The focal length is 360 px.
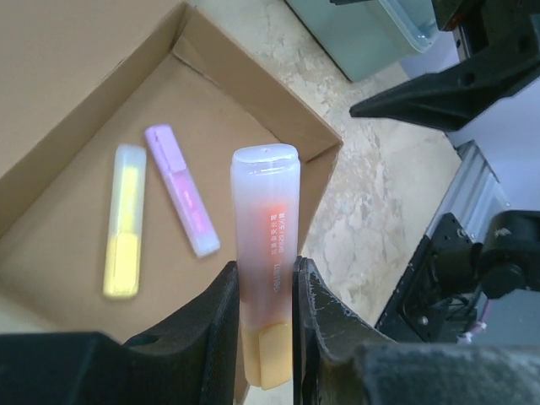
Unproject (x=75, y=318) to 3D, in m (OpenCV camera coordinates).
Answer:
(-0.134, 0.080, 0.256)

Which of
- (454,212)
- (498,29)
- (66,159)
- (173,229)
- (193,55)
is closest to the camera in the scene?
(498,29)

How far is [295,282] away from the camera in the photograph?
0.126 m

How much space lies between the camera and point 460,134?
0.650 metres

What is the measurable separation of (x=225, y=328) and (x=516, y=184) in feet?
2.387

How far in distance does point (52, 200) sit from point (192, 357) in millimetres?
251

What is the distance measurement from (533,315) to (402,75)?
47.8 centimetres

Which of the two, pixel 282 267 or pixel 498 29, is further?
pixel 498 29

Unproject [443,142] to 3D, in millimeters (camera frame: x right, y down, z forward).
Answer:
(297, -103, 601)

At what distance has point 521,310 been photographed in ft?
1.918

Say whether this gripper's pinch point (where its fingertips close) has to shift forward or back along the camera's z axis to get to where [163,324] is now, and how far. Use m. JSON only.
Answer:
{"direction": "back", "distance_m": 0.061}

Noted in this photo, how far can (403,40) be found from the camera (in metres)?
0.402

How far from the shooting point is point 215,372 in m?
0.083

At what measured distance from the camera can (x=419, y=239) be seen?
1.621 ft

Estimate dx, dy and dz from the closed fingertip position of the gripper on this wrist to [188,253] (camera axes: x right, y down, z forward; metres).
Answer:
(-0.070, 0.018, 0.163)

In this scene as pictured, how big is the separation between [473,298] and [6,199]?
0.537m

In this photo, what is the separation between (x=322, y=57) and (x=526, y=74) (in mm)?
333

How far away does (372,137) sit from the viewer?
0.497 m

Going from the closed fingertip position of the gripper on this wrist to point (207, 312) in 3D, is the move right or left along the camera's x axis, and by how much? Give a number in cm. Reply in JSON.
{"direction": "left", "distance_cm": 1.7}

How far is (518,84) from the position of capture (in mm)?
192

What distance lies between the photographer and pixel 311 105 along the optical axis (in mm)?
446

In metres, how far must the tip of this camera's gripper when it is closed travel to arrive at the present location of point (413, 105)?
0.157

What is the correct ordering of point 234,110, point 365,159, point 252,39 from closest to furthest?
point 234,110 → point 252,39 → point 365,159

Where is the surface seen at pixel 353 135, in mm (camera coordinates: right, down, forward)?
(112, -89, 475)

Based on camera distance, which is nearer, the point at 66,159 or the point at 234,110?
the point at 66,159

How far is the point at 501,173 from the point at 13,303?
736 mm

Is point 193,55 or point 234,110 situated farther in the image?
point 234,110
